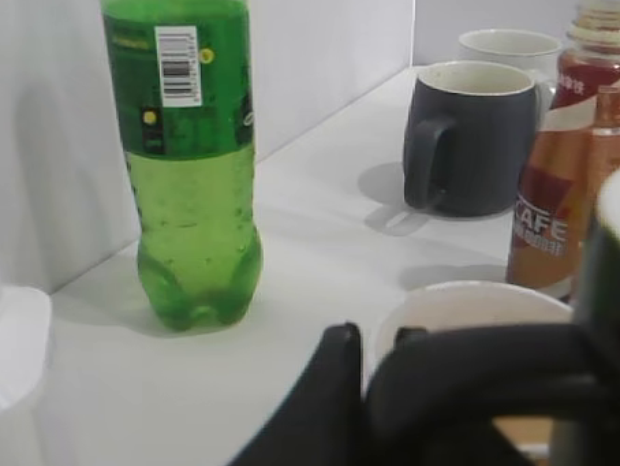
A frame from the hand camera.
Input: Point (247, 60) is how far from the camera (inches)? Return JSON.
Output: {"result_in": 11.7}
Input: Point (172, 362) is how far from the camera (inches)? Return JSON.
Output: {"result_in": 12.3}
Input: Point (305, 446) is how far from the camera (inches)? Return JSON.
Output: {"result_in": 3.1}
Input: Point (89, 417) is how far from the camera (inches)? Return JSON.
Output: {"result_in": 11.2}
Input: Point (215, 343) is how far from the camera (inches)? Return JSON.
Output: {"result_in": 12.8}
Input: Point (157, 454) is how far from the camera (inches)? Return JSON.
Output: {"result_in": 10.5}
